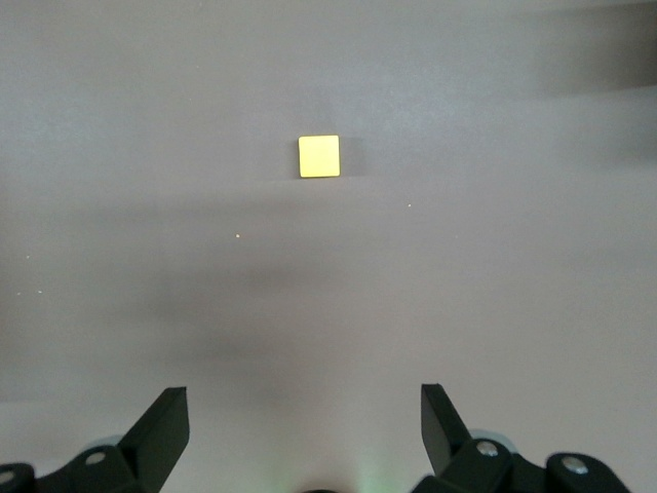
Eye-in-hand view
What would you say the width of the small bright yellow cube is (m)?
Around 0.050 metres
